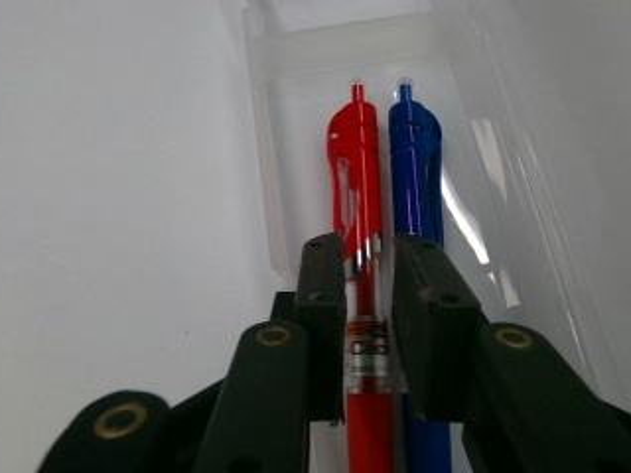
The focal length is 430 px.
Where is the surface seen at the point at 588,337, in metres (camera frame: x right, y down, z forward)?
(0.078, 0.029, 0.120)

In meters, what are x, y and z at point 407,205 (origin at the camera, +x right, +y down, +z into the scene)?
(0.023, -0.008, 0.109)

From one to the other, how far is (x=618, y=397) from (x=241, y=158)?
5.20 inches

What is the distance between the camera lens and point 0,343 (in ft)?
0.43

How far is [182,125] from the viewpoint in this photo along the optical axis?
149mm

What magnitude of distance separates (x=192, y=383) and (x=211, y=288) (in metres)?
0.03

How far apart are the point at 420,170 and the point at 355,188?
0.061 feet

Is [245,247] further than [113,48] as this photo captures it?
No

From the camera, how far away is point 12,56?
16.2 centimetres

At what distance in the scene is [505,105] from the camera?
0.14 m

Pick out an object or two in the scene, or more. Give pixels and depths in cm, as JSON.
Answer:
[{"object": "red pen", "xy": [355, 156], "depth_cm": 11.8}, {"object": "blue pen", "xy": [415, 164], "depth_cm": 11.5}]

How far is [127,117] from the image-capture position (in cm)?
15.1

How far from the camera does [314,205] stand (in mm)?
137

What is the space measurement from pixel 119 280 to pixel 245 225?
4.2 cm

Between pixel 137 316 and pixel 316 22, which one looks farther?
pixel 316 22

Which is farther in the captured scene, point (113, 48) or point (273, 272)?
point (113, 48)

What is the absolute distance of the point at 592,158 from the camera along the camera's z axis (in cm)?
13.7

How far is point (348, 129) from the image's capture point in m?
0.12
